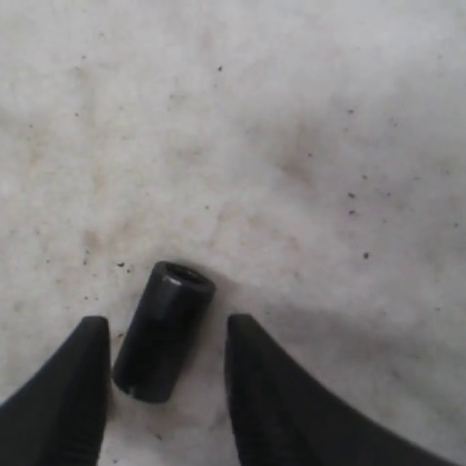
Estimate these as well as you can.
Quick check: width of the loose sleeve in millimetres? Roughly is fine.
18 millimeters
Tell me how far it is between the counter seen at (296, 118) and the loose sleeve seen at (163, 348).
A. 46 millimeters
B. 108 millimeters
C. 30 millimeters
D. 70 millimeters
D
Give the true size of the loose sleeve along its longest axis.
A. 37 millimeters
B. 151 millimeters
C. 75 millimeters
D. 305 millimeters
A
depth of the counter
A. 73 millimeters
B. 130 millimeters
C. 23 millimeters
D. 41 millimeters
B
